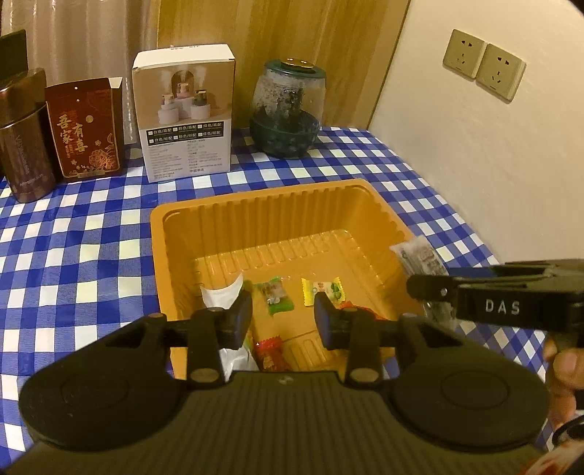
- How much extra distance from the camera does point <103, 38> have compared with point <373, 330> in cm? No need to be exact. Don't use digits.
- sixty-eight centimetres
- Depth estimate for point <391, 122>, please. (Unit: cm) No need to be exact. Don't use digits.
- fifty-eight centimetres
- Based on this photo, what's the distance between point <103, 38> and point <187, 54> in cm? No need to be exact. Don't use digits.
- one hundred two centimetres
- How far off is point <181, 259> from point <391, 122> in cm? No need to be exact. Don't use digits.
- fifty-six centimetres
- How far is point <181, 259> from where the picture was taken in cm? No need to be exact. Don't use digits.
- twenty-seven centimetres
